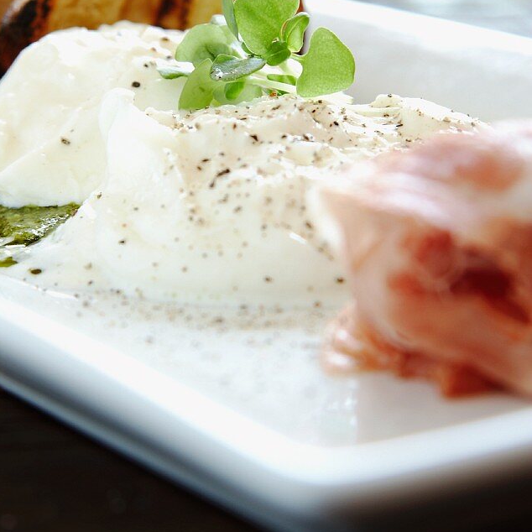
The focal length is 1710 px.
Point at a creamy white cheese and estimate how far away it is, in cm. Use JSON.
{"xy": [173, 174], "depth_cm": 32.6}
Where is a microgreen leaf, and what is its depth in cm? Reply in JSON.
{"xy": [263, 16], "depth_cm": 37.2}
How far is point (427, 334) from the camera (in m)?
0.268
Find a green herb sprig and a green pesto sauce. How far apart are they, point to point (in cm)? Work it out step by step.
Green herb sprig: pixel (257, 54), depth ≈ 37.0 cm
Green pesto sauce: pixel (15, 219), depth ≈ 36.0 cm
Gap in the image plane ≈ 6.2 cm
Depth gap = 37.0 − 36.0 = 1.0 cm
Distance = √(gap in the image plane² + depth gap²) = √(6.2² + 1.0²) = 6.3 cm
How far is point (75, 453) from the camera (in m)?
0.268
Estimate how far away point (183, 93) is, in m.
0.360
